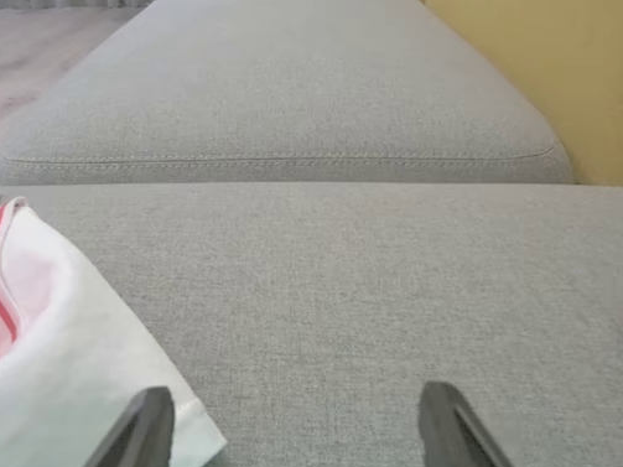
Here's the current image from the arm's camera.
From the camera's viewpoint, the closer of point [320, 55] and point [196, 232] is point [196, 232].
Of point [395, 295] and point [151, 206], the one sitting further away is point [151, 206].
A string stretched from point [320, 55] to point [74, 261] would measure 579 mm.
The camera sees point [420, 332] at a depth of 232 mm.
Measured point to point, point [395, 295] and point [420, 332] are 28 mm apart.
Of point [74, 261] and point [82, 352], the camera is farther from point [74, 261].
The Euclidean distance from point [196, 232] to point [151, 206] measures 52 mm.
